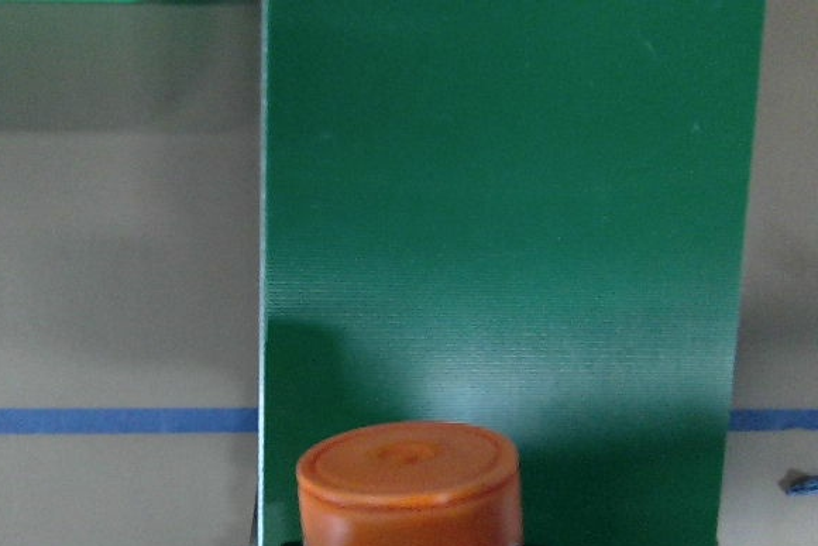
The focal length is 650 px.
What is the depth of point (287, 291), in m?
0.185
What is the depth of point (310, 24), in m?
0.177
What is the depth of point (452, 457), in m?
0.139
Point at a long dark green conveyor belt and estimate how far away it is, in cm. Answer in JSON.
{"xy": [505, 203], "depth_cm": 19.1}
